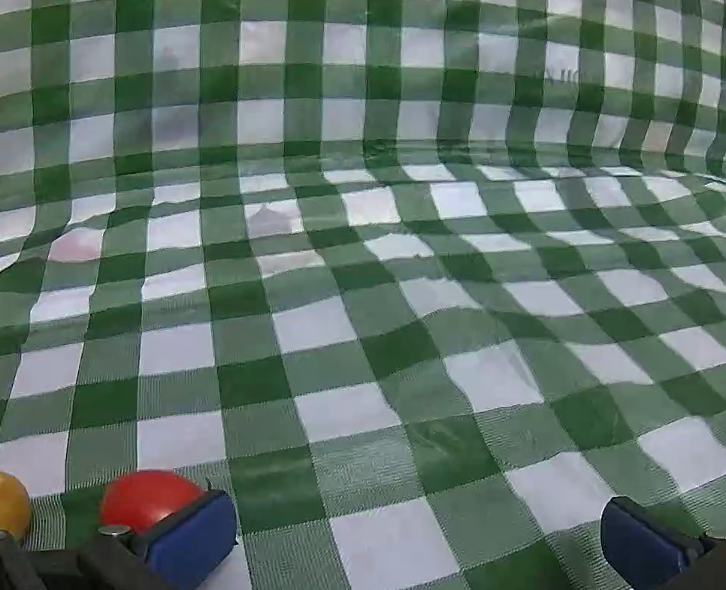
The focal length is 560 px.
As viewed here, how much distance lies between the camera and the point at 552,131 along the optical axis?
1.487 ft

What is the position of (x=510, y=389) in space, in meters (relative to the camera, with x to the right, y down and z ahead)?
(0.058, 0.037, 0.214)

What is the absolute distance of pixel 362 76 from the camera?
1.312ft

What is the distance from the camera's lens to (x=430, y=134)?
43.1 cm

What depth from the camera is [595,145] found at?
46.8 centimetres

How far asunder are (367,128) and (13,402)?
12.23 inches

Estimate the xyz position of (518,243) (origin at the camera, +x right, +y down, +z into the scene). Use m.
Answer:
(0.091, -0.032, 0.323)

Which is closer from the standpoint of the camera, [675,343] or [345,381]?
[345,381]

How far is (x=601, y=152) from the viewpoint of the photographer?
47.2 centimetres

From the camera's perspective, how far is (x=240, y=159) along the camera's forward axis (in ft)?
1.30

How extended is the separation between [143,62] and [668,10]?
456 mm

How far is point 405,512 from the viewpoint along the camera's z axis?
0.17 metres

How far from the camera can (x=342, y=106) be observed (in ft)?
1.33

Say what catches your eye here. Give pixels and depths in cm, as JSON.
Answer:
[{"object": "checked cloth", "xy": [426, 330], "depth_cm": 24.5}]

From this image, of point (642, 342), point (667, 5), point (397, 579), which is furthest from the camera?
point (667, 5)

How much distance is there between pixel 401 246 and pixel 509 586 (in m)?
0.20

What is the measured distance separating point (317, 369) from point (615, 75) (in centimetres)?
39.6

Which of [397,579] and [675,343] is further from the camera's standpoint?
[675,343]
